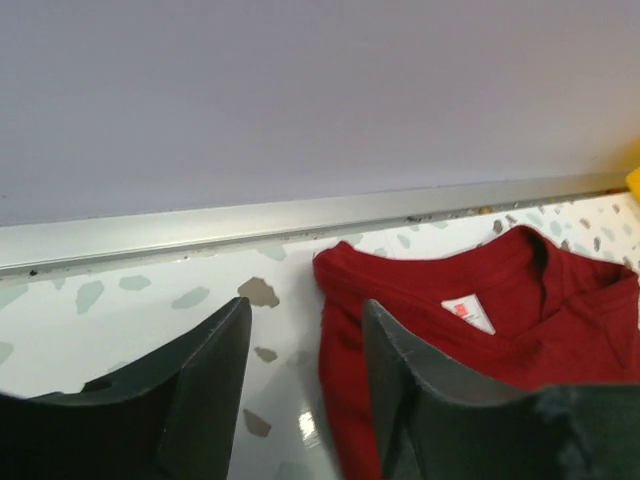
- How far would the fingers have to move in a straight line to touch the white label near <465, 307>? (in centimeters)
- 12.0 centimetres
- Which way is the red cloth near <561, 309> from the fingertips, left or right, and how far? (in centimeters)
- Right: 16.1 centimetres
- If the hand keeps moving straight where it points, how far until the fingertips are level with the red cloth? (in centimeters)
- 5.3 centimetres
